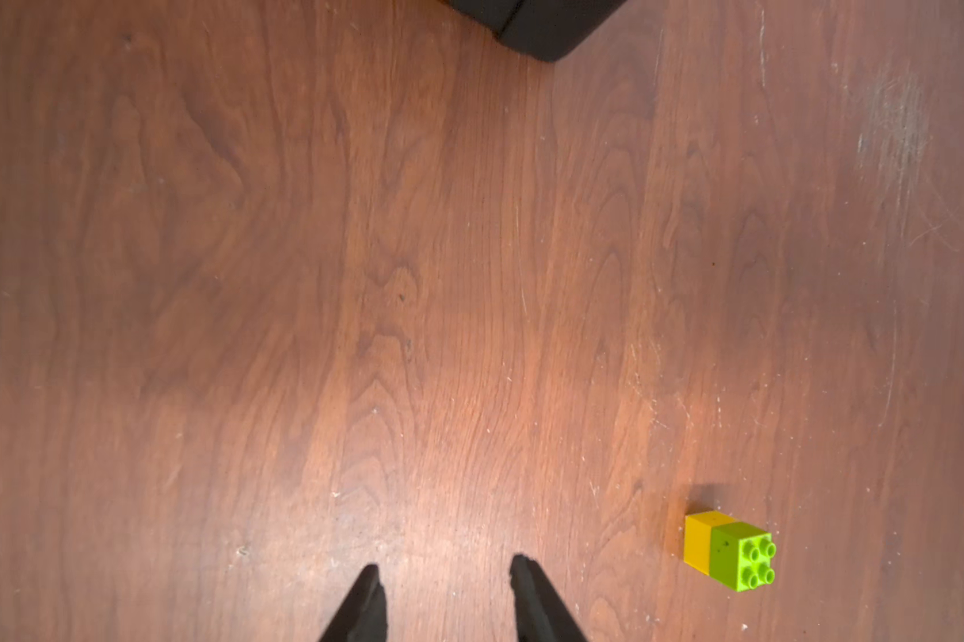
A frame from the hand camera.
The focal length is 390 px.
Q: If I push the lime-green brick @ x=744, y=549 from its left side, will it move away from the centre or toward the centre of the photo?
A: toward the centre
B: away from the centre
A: B: away from the centre
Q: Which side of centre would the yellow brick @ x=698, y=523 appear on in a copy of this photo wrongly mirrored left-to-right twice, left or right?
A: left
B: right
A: B: right
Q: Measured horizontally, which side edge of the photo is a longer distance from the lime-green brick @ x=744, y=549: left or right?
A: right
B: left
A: B: left
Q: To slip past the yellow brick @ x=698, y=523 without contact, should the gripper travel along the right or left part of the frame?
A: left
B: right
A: A: left
